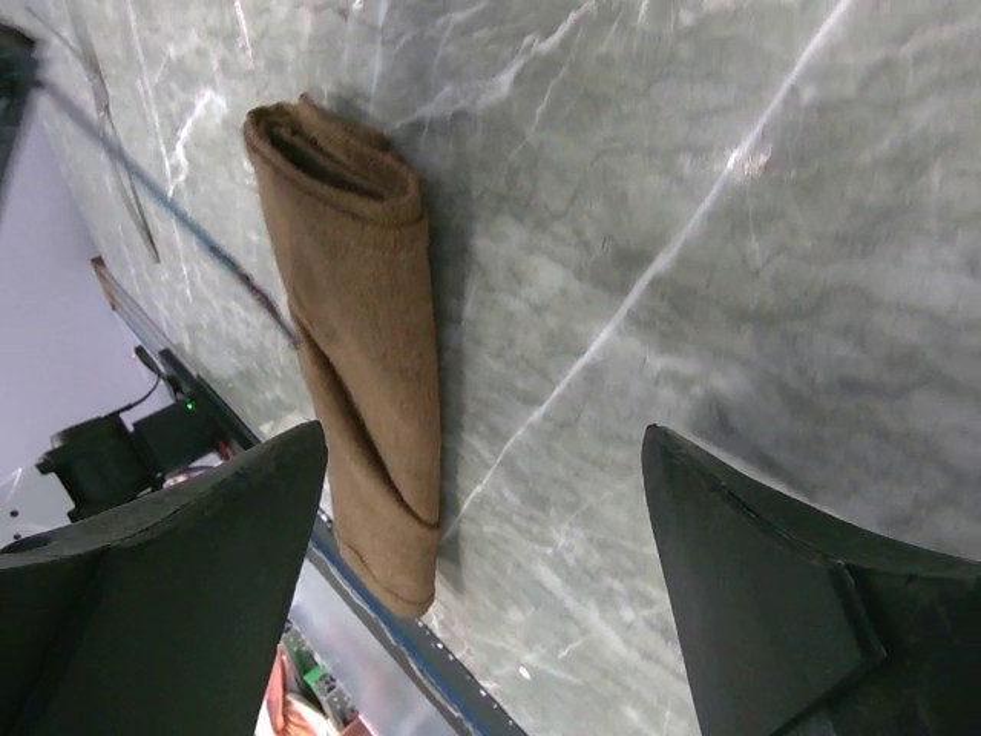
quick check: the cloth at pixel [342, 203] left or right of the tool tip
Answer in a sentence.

With respect to the fingers, the cloth at pixel [342, 203] is located on the left.

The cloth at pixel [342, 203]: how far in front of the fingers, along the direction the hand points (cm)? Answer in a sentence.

Looking down the gripper's axis, the fingertips are behind the cloth at pixel [342, 203] by 7.0 cm.

